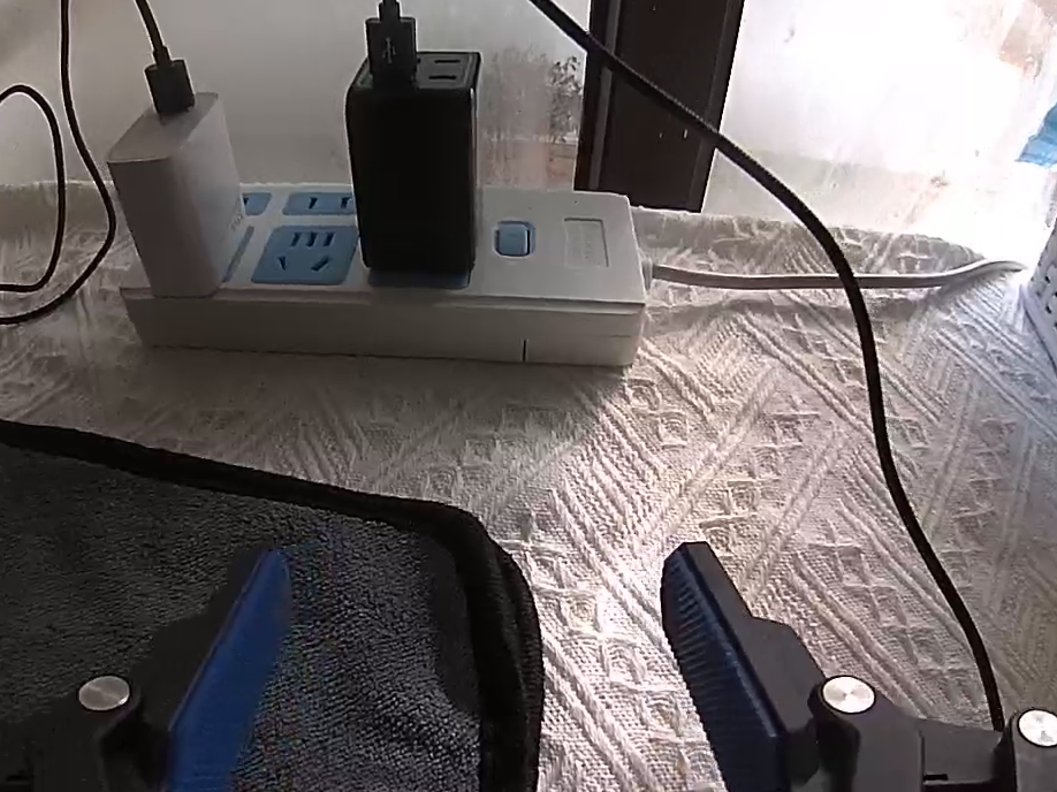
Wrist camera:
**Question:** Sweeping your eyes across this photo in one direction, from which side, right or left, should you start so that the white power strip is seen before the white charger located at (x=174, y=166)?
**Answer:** right

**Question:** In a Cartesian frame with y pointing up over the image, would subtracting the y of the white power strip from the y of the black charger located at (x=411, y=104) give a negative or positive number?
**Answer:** positive

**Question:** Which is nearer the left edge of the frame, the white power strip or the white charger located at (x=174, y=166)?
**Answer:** the white charger

